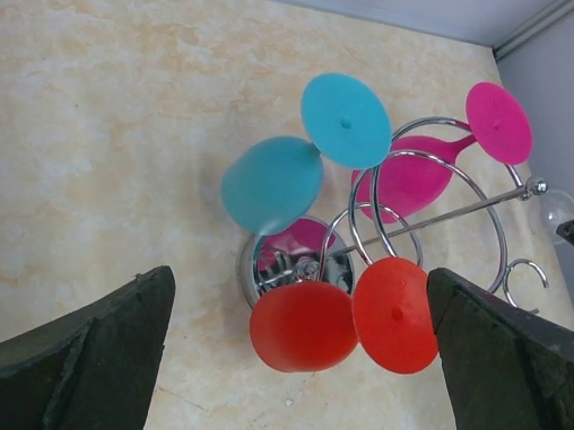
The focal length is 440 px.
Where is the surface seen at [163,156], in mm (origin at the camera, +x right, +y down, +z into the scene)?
(-138, -65, 496)

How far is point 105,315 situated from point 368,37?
0.71 metres

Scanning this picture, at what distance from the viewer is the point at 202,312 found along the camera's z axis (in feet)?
1.53

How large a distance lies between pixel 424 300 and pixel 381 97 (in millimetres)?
464

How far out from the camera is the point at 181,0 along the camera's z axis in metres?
0.57

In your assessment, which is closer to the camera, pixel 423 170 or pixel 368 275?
pixel 368 275

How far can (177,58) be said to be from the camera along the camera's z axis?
0.54m

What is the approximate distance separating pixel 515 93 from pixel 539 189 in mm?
744

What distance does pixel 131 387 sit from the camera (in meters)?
0.12

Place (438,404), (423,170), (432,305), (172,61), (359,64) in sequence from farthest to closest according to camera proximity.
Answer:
(359,64) → (438,404) → (172,61) → (423,170) → (432,305)

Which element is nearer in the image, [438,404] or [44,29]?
[44,29]

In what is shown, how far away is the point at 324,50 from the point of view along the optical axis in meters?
0.66

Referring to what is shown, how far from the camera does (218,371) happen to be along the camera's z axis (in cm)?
45.6

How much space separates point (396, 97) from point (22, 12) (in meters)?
0.51

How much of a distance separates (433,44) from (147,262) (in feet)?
2.11

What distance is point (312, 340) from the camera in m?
0.35

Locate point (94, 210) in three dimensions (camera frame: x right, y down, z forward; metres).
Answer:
(-0.193, -0.004, 0.446)

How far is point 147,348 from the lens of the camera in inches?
4.97

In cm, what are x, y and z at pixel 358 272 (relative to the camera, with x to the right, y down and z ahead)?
(9.4, 7.5, 57.4)

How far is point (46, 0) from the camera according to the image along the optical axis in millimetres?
486

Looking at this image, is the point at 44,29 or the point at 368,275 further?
the point at 44,29

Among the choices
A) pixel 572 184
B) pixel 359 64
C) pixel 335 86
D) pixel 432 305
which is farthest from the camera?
pixel 572 184

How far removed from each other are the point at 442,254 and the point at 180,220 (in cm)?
39.2
